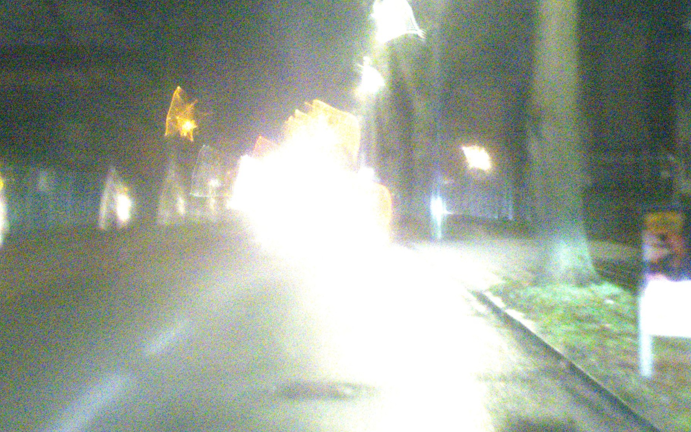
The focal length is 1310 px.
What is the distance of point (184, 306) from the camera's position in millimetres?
16262

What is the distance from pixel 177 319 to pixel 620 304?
15.9 ft

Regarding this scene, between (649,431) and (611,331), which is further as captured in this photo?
(611,331)

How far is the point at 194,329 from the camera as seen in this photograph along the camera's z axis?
13.7 m

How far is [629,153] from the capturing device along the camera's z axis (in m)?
69.1

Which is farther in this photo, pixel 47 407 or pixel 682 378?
pixel 682 378

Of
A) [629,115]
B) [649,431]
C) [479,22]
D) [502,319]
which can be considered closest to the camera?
[649,431]

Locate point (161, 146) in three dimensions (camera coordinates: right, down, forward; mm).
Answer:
(-6219, -2340, 44417)

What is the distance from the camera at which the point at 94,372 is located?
1047 centimetres

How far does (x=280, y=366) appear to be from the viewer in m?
10.6

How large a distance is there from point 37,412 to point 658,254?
4372 mm

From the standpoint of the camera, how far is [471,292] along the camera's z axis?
18.3 metres

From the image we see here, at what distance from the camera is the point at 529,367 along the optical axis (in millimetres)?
10886

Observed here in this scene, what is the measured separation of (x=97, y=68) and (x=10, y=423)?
3642cm

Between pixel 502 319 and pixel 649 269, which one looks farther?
pixel 502 319

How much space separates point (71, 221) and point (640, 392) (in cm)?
3493

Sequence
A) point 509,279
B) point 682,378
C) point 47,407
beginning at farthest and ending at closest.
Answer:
point 509,279
point 682,378
point 47,407

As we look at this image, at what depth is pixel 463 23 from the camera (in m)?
39.8

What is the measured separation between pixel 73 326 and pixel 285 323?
2381 mm

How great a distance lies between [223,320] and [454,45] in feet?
87.3

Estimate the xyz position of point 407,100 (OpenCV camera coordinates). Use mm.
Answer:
(2330, -4328, 49495)

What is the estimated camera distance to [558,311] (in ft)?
45.2

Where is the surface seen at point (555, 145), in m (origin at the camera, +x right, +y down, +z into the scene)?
(2.40, -0.81, 15.07)
